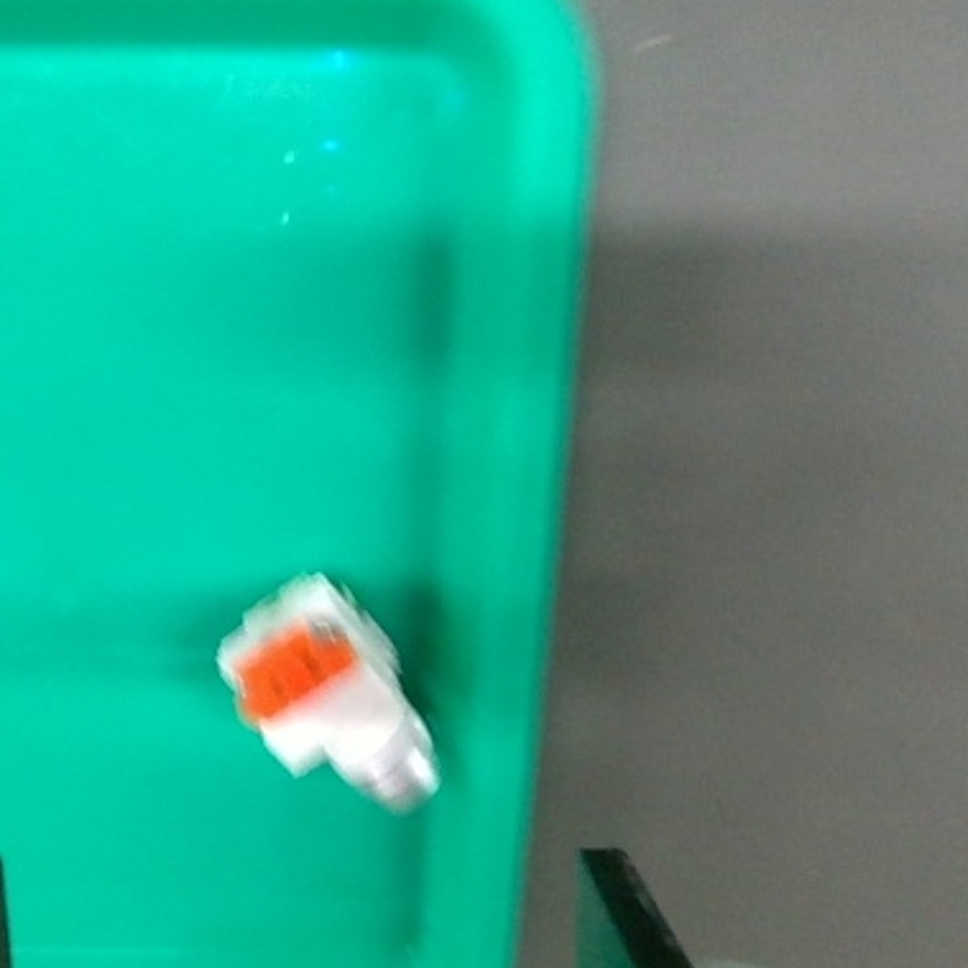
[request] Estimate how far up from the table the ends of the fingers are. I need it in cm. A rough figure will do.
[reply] approx. 13 centimetres
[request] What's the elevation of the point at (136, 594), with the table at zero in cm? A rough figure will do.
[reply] approx. 0 centimetres
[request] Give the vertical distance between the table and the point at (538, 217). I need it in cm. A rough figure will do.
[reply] approx. 3 centimetres
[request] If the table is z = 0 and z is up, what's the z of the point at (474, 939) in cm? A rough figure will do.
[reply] approx. 3 centimetres
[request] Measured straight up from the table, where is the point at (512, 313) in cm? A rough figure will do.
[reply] approx. 3 centimetres
